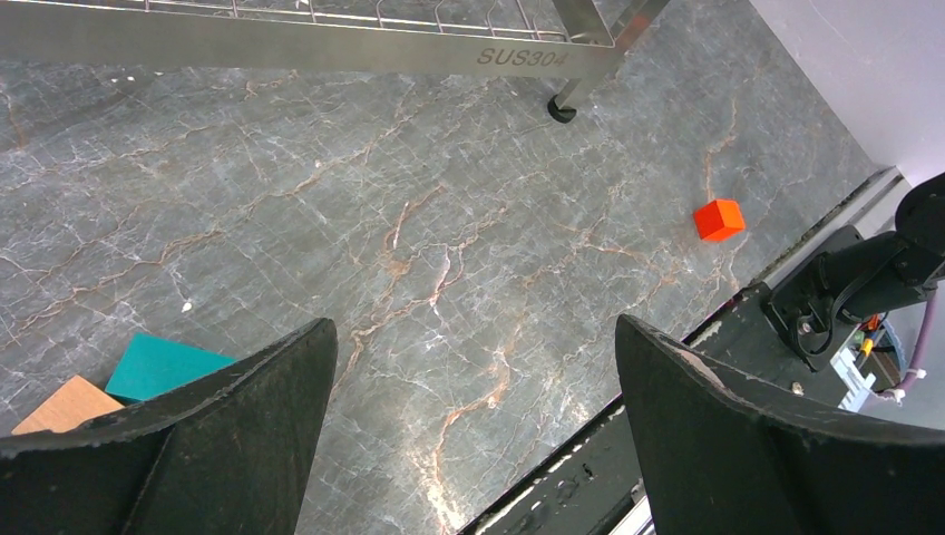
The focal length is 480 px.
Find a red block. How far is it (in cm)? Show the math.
Pixel: (719, 220)
Edges: (711, 200), (726, 239)
Size in the image = sqrt((726 - 711)^2 + (239 - 200)^2) = 42 px
Actual size ≈ 3.5 cm
Distance = focal length * actual size / size in the image = 480 * 3.5 / 42 = 40.0 cm
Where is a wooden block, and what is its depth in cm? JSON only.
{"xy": [67, 406], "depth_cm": 17.5}
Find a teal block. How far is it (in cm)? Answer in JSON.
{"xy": [166, 368], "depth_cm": 19.1}
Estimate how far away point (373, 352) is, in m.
0.253
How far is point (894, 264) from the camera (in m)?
0.373
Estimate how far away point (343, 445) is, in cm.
23.0
